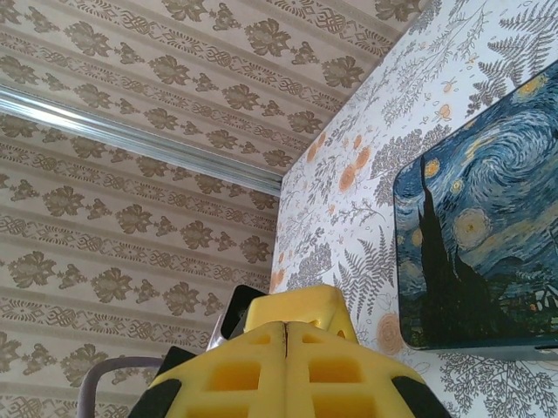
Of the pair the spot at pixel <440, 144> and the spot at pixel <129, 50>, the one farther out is the spot at pixel <129, 50>.
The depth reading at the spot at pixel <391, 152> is 16.2 in.
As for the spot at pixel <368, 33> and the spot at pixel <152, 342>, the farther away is the spot at pixel <152, 342>.
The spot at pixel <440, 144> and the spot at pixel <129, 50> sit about 22.2 in from each other.
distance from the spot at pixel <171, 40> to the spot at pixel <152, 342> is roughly 21.4 in
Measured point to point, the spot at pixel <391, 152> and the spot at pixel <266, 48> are 11.3 in apart.
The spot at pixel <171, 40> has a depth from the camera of 21.9 in.
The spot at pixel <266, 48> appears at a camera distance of 21.7 in.
